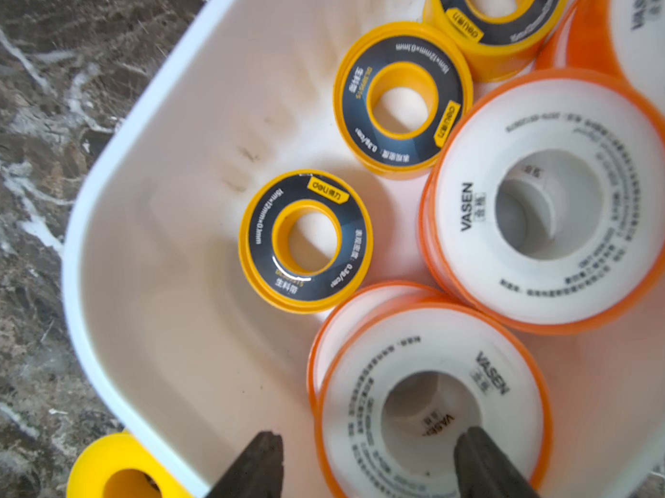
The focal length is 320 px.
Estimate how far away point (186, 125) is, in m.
0.10
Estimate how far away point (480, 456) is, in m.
0.08
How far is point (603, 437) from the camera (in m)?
0.09
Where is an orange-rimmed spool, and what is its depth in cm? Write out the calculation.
Position in the image: (498, 424)
Edge pixels: (331, 489), (525, 350)
Span in pixels = sqrt((525 - 331)**2 + (489 - 350)**2) = 239 px
Physical span ~ 7.2 cm
Distance = focal length * physical span / span in pixels = 320 * 7.2 / 239 = 9.6 cm
